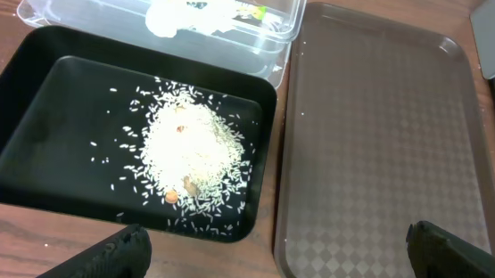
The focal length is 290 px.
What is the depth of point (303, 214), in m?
0.33
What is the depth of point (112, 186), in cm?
29.8
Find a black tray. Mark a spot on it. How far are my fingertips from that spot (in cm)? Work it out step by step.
Where the fingertips would meet: at (274, 238), depth ≈ 9.5 cm
Black tray: at (43, 91), depth ≈ 31.9 cm
Ahead = object depth - fingertip depth = 31.9 - 9.5 = 22.4 cm
Right of the fingertips ≈ -25.9 cm
Down from the fingertips ≈ -8.4 cm
Distance = √(ahead² + right² + down²) = √(22.4² + (-25.9)² + (-8.4)²) = 35.3 cm
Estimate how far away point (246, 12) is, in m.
0.39
